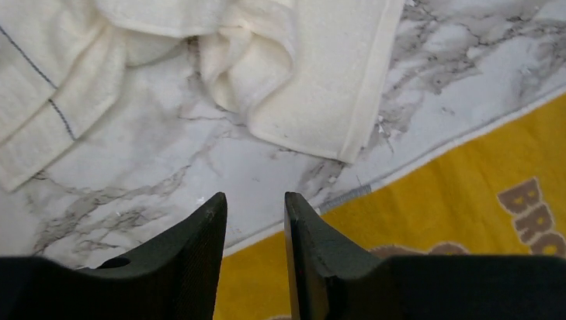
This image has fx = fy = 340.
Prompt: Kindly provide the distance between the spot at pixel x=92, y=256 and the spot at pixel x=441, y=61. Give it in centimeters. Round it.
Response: About 33 cm

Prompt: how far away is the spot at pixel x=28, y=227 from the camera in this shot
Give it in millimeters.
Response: About 248 mm

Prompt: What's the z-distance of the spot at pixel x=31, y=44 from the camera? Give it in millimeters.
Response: About 243 mm

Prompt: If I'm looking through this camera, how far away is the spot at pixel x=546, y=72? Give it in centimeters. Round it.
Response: About 31 cm

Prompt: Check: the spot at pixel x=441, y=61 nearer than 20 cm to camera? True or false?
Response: False

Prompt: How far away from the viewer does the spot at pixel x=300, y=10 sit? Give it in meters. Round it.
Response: About 0.28 m

